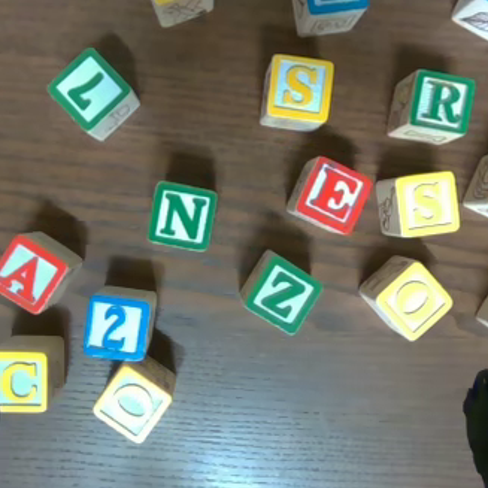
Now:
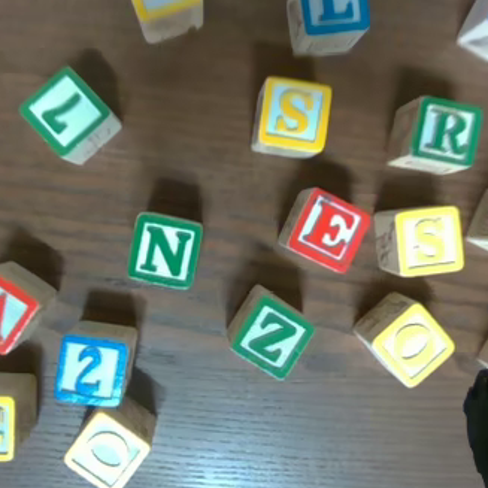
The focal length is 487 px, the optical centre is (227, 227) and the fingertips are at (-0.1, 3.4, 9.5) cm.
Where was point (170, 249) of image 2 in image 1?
[187, 215]
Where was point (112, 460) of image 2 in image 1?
[137, 410]
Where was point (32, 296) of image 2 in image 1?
[60, 260]
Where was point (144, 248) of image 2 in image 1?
[163, 214]
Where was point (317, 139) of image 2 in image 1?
[321, 111]
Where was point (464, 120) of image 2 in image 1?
[458, 90]
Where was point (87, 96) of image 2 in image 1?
[109, 74]
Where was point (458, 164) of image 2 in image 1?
[453, 132]
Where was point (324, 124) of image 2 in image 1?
[327, 97]
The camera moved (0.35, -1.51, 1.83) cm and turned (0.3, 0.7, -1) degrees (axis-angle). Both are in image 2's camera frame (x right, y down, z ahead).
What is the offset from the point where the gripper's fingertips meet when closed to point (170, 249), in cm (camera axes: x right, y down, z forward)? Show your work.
Same point in image 1: (187, 215)
Lens distortion: small
Without the rotation = (187, 215) rotated by (-0.3, -0.7, 1) degrees = (181, 217)
Parallax in y = 217 − 249 = -32 px
Pixels from centre = 217 − 227 = -10 px
Depth = (focal length × move down − pixels from centre × move ahead) ÷ parallax = (487 × (-1.51) − (-10) × 1.83) ÷ (-32) = (-735.37 − (-18.3)) ÷ (-32) = -717.07 ÷ (-32) = 22.4 cm
Right of the camera = (x − centre x) × depth ÷ focal length = (170 − 227) × 22.4 ÷ 487 = -2.6 cm
Down from the camera = (y − centre y) × depth ÷ focal length = (249 − 227) × 22.4 ÷ 487 = 1.0 cm
From the fingertips = (right, down, depth) − fingertips = (-2.6, 1.0, 22.4) − (-0.1, 3.4, 9.5) = (-2.5, -2.4, 12.9) cm
Between the fingers? no
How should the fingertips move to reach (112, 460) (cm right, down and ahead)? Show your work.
Same point in image 1: (137, 410)
Lens distortion: small
Without the rotation = (137, 410) rotated by (-0.3, -0.7, 1) degrees = (127, 412)
Parallax in y = 412 − 460 = -48 px
Pixels from centre = 412 − 227 = 185 px
Depth = (focal length × move down − pixels from centre × move ahead) ÷ parallax = (487 × (-1.51) − 185 × 1.83) ÷ (-48) = (-735.37 − 338.55) ÷ (-48) = -1073.92 ÷ (-48) = 22.4 cm
Right of the camera = (x − centre x) × depth ÷ focal length = (112 − 227) × 22.4 ÷ 487 = -5.3 cm
Down from the camera = (y − centre y) × depth ÷ focal length = (460 − 227) × 22.4 ÷ 487 = 10.7 cm
From the fingertips = (right, down, depth) − fingertips = (-5.3, 10.7, 22.4) − (-0.1, 3.4, 9.5) = (-5.2, 7.3, 12.9) cm
Between the fingers? no
